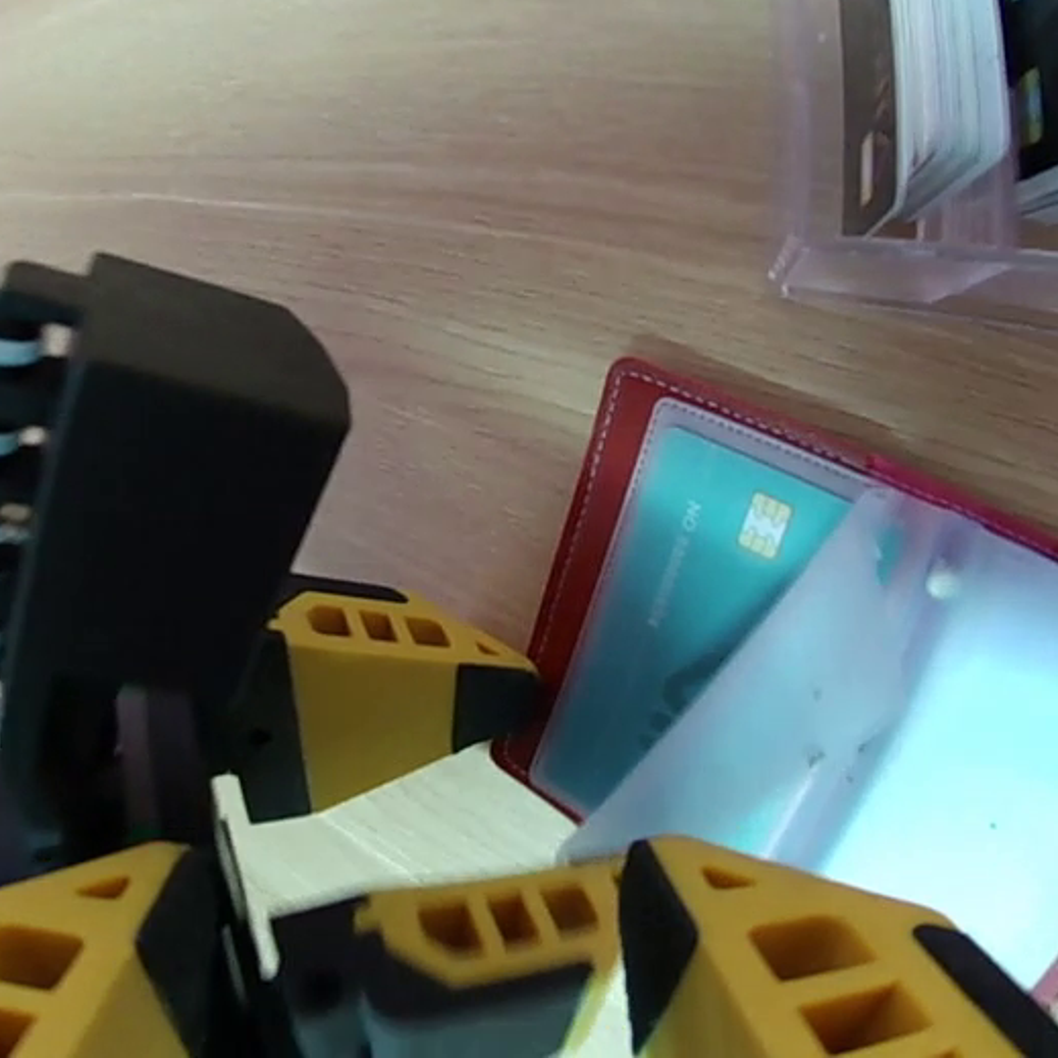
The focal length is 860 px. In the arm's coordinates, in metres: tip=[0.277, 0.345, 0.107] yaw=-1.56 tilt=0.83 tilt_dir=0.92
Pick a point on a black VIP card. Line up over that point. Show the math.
Black VIP card: pixel (1052, 9)
Where the gripper would land: (713, 702)
Error right in the image: about 0.074 m
Error up in the image: about 0.104 m
Image right, in the arm's axes = (cos(yaw), sin(yaw)) = (cos(-1.56), sin(-1.56)) = (0.011, -1.000)
Image up, in the arm's axes = (-sin(yaw), cos(yaw)) = (1.000, 0.011)
Move = error right * image right + error up * image up = 0.074 * (0.011, -1.000) + 0.104 * (1.000, 0.011) = (0.105, -0.073) m
Goal = tip + move = (0.277, 0.345) + (0.105, -0.073) = (0.382, 0.272) m
Length of the move = sqrt(0.105^2 + (-0.073)^2) = 0.128 m
Lined up before the move (within 0.02 m)? 0.128 >= 0.02, so no
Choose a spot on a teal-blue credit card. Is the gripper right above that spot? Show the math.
Teal-blue credit card: pixel (720, 526)
Where the gripper would land: (713, 702)
Error right in the image: about 0.000 m
Error up in the image: about 0.035 m
Image right, in the arm's axes = (cos(yaw), sin(yaw)) = (cos(-1.56), sin(-1.56)) = (0.011, -1.000)
Image up, in the arm's axes = (-sin(yaw), cos(yaw)) = (1.000, 0.011)
Move = error right * image right + error up * image up = 0.000 * (0.011, -1.000) + 0.035 * (1.000, 0.011) = (0.035, 0.000) m
Goal = tip + move = (0.277, 0.345) + (0.035, 0.000) = (0.312, 0.345) m
Length of the move = sqrt(0.035^2 + 0.000^2) = 0.035 m
Lined up (within 0.02 m)? 0.035 >= 0.02, so no
